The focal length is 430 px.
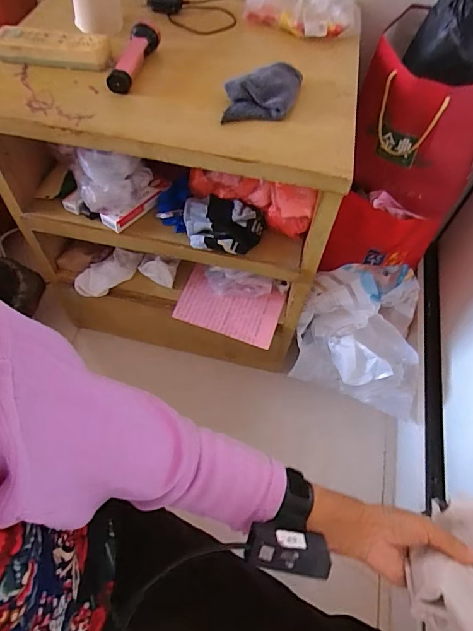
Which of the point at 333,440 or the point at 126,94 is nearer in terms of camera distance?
the point at 126,94

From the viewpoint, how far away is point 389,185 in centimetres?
80.6

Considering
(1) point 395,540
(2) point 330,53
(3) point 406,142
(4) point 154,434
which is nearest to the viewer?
(4) point 154,434

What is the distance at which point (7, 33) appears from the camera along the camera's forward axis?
1.884 feet

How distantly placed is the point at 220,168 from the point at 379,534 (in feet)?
1.452

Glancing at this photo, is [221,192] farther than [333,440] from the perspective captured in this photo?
No

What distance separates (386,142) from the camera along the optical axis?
0.727 meters

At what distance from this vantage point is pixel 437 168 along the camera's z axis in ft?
2.388

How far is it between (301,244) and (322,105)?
216 millimetres

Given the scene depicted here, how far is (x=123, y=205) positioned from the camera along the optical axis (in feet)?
2.345

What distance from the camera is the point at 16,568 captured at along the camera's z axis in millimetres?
224

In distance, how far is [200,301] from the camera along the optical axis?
889mm

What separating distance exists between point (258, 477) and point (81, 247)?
25.52 inches

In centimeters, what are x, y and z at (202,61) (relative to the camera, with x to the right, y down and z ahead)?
(-5.3, -39.2, 62.1)

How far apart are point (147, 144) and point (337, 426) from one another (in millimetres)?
805

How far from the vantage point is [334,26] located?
25.11 inches

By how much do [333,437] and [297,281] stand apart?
0.502 m

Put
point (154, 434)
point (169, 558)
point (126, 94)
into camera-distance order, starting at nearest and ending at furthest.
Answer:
1. point (154, 434)
2. point (169, 558)
3. point (126, 94)

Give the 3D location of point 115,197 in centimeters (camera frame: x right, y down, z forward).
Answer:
(-20.1, -19.8, 69.0)

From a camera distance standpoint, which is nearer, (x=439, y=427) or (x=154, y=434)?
(x=154, y=434)

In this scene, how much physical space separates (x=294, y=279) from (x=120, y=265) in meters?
0.395

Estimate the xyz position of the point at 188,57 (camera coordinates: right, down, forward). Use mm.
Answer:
(-74, -400, 623)

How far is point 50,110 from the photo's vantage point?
0.535 metres
